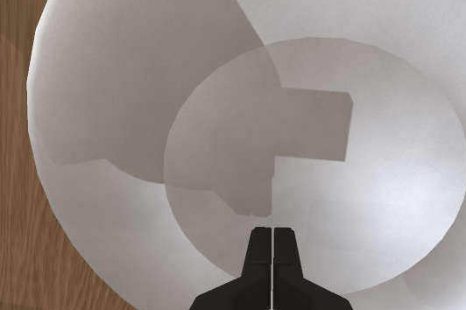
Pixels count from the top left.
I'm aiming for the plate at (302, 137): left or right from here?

Right.

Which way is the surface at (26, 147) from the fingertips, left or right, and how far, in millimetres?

Left 117mm.

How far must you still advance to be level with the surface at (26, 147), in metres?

0.035m.

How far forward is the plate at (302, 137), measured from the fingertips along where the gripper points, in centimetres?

2.1cm.

